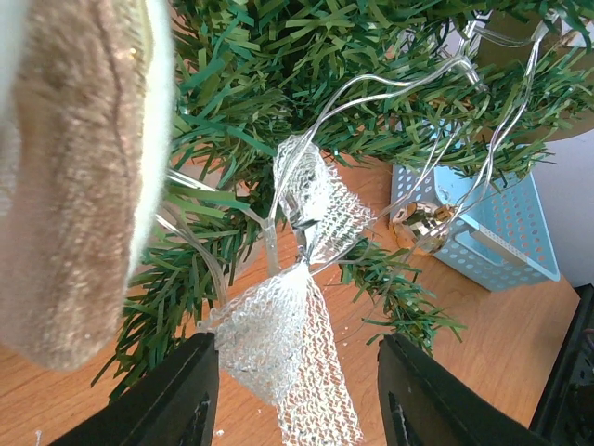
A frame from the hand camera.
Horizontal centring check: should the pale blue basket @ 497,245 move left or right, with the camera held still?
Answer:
left
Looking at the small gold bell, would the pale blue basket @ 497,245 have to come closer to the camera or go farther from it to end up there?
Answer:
closer
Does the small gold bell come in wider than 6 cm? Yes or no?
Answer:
no
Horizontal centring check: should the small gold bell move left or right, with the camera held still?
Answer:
left
